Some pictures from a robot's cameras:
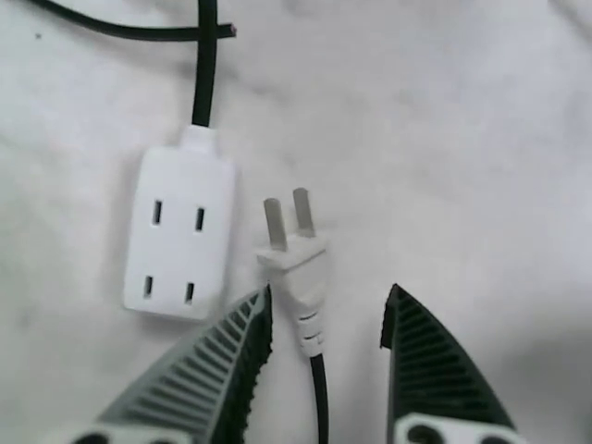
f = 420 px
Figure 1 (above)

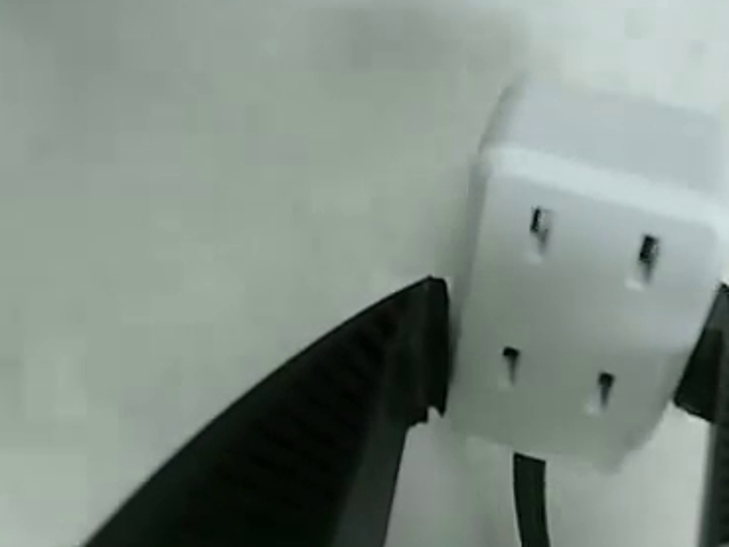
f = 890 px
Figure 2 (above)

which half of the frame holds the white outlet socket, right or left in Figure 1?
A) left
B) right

A) left

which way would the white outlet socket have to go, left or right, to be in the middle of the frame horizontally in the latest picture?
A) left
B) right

A) left

